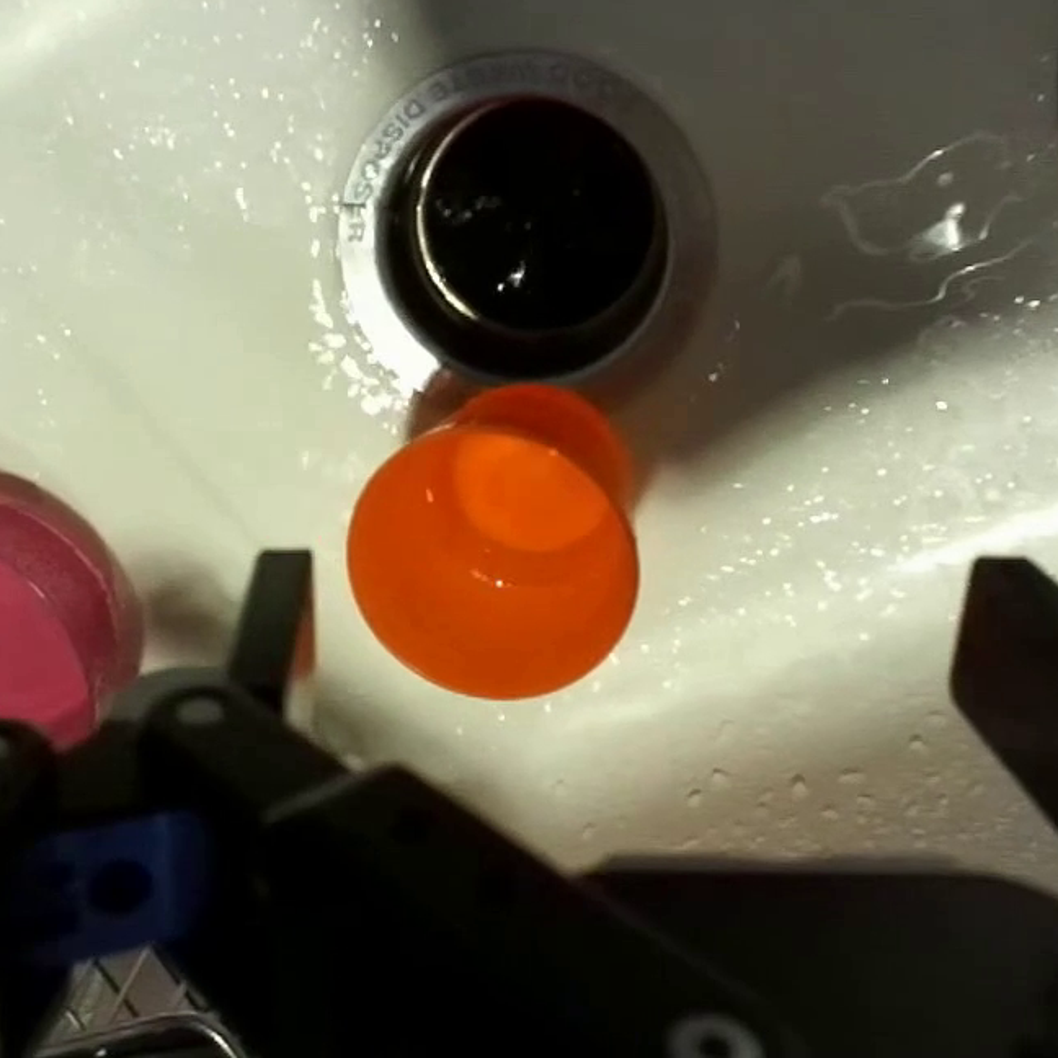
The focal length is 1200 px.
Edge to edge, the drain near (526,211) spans 11 cm.
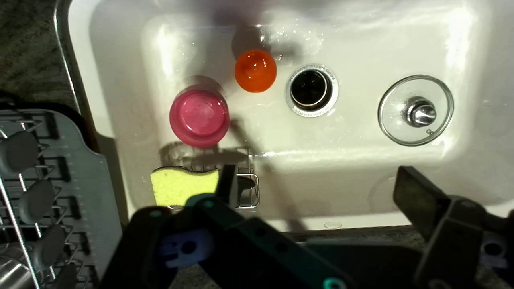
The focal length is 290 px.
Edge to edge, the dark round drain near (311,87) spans 8 cm.
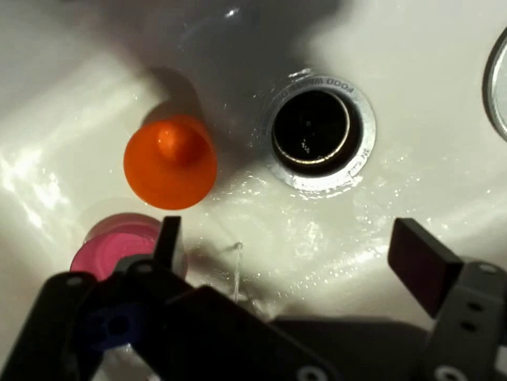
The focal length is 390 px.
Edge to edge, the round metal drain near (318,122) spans 11 cm.
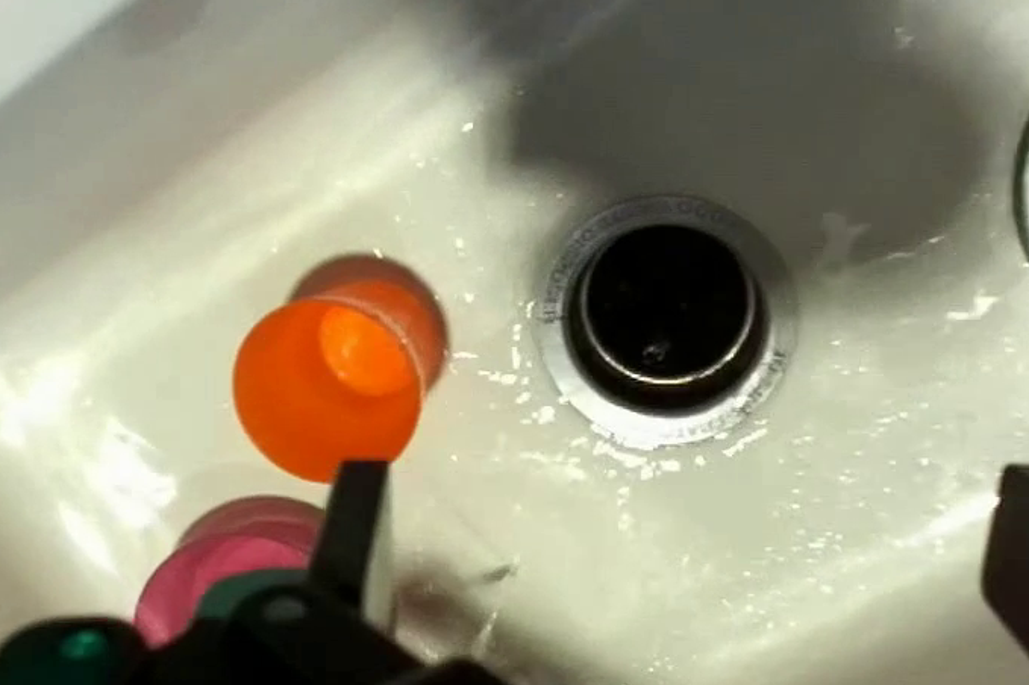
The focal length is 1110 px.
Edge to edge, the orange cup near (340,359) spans 7 cm.
